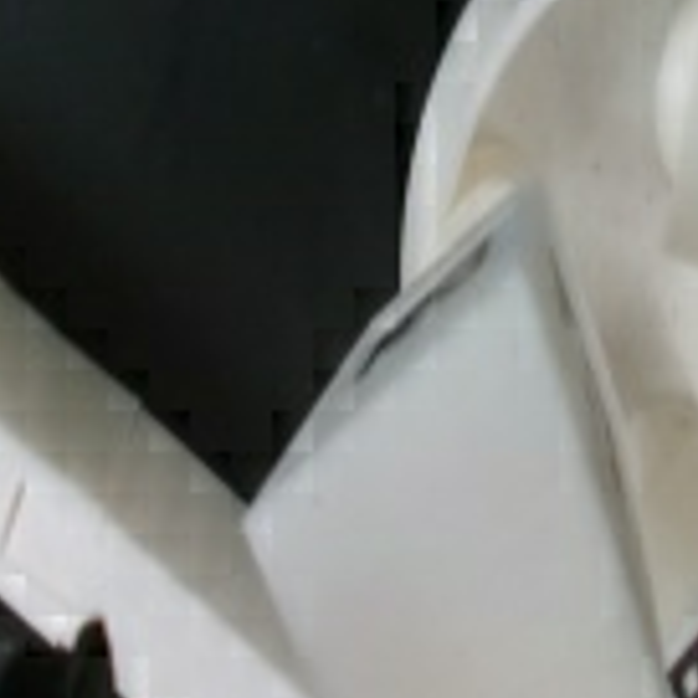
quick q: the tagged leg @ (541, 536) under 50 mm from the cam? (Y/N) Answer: N
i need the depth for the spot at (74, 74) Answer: approximately 183 mm
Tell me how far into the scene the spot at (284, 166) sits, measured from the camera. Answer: approximately 187 mm
